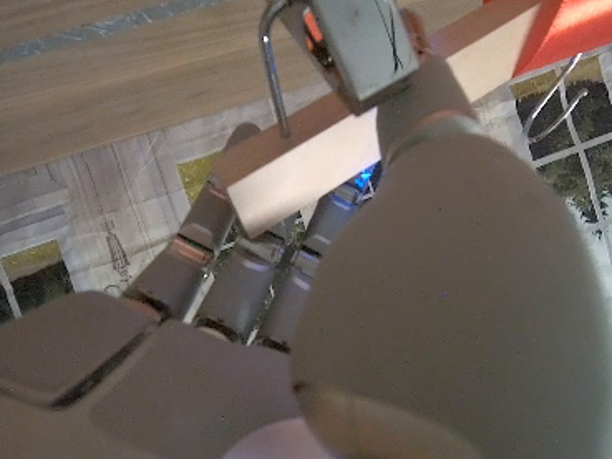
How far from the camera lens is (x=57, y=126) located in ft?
1.39

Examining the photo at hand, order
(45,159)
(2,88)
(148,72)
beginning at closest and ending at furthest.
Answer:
(2,88), (148,72), (45,159)

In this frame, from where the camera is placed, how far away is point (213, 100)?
1.625ft

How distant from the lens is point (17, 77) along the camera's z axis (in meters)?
0.31

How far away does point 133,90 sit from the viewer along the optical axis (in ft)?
1.31

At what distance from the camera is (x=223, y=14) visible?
1.051 ft

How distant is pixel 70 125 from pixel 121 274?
199 mm

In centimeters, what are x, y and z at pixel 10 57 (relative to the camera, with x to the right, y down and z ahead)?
(-21.8, -11.7, 28.6)

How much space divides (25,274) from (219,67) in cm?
39.4

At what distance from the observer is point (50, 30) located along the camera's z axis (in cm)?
27.3

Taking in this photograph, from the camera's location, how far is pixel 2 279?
525 millimetres

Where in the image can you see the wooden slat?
[490, 50]

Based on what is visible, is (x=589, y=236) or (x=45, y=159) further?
(x=589, y=236)

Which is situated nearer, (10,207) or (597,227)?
(10,207)

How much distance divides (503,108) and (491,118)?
0.03 m

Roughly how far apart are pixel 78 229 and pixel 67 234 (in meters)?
0.02

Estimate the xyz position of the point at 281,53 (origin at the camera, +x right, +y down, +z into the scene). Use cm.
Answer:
(-2.7, -18.0, 42.8)

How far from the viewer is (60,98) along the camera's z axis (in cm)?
36.7
